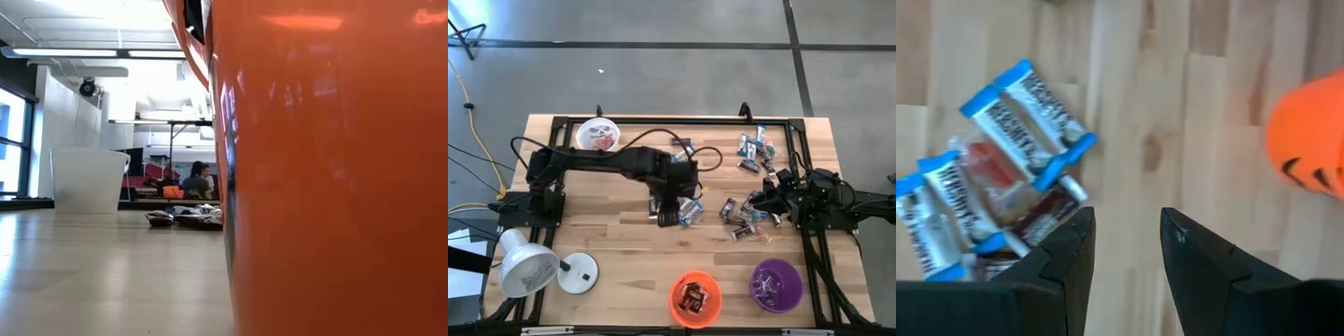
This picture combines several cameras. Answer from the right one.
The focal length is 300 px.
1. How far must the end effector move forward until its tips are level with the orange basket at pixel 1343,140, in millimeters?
106 mm.
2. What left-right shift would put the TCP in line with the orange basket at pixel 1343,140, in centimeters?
Right 15.6 cm.
